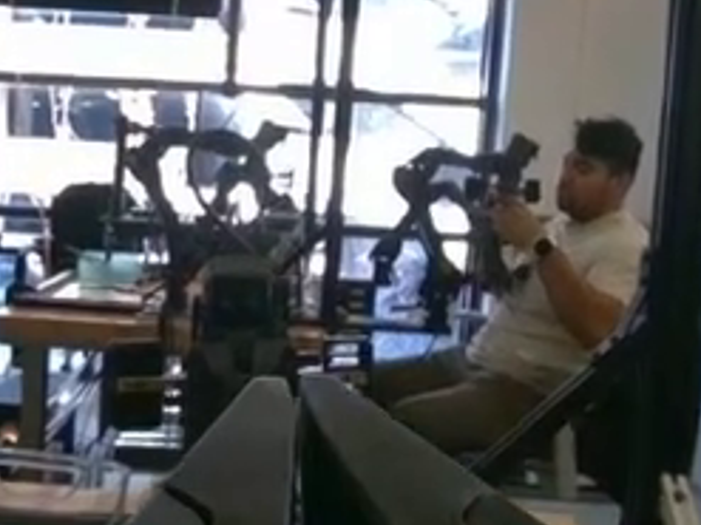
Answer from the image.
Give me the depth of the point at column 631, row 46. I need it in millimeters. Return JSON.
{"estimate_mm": 4698}
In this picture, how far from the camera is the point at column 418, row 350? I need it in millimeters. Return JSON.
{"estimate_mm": 2616}
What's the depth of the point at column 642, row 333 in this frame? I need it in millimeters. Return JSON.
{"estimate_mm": 800}
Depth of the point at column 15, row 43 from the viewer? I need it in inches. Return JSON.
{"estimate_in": 180.8}
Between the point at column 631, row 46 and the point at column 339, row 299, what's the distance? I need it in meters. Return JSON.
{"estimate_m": 2.855}
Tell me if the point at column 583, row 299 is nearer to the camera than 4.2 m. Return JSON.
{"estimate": true}
